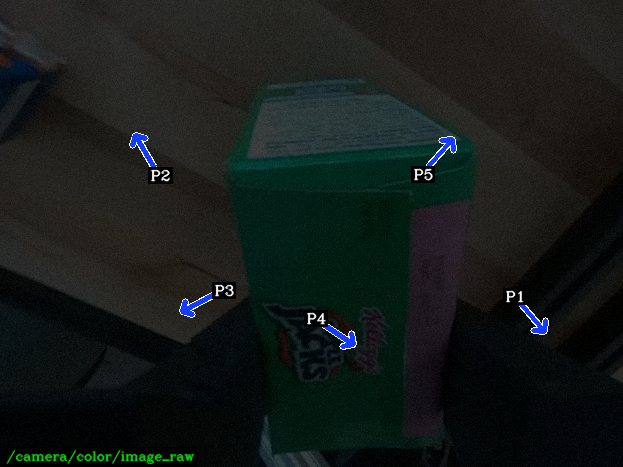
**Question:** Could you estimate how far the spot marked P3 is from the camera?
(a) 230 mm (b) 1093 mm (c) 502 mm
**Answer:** (a) 230 mm

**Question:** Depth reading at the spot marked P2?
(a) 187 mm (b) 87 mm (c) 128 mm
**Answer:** (a) 187 mm

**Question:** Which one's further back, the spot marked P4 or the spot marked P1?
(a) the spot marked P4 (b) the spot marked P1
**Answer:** (b) the spot marked P1

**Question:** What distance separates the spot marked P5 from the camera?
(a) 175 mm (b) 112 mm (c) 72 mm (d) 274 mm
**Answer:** (c) 72 mm

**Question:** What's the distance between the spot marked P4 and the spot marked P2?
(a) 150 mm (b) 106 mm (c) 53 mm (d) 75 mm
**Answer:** (a) 150 mm

